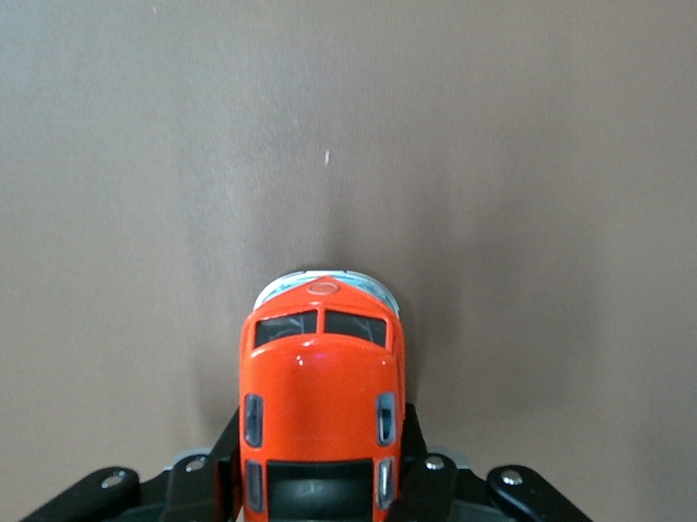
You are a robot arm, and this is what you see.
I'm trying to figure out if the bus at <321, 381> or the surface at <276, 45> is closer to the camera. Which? The bus at <321, 381>, it seems.
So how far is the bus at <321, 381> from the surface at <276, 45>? Best guess: 11.8 cm.
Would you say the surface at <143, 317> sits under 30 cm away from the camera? Yes
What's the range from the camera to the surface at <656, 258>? Close to 15.8 cm.
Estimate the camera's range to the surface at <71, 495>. That's 10.1 cm.
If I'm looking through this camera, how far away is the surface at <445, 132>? Close to 15.3 cm.
